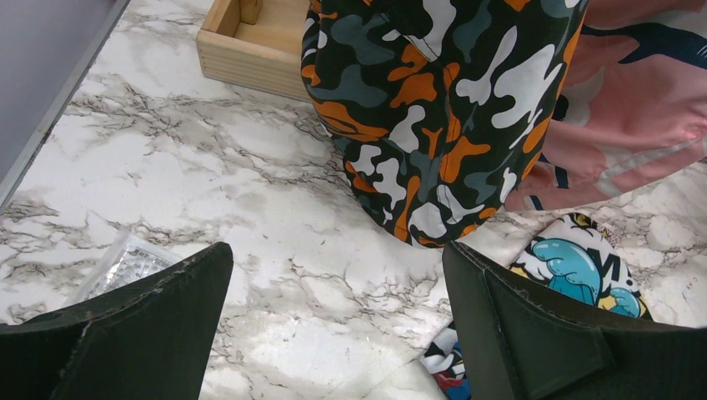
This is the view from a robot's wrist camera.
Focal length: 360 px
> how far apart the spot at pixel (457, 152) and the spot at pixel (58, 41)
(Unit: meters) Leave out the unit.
0.435
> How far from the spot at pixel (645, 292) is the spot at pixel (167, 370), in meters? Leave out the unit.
0.499
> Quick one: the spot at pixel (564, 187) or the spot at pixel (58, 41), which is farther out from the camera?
spot at pixel (58, 41)
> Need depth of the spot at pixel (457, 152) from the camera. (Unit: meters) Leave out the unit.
0.216
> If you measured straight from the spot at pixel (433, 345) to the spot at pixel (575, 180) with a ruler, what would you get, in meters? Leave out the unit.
0.188
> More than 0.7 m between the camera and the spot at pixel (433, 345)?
no
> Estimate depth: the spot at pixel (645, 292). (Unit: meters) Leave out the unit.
0.410
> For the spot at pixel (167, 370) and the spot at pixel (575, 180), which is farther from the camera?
spot at pixel (575, 180)
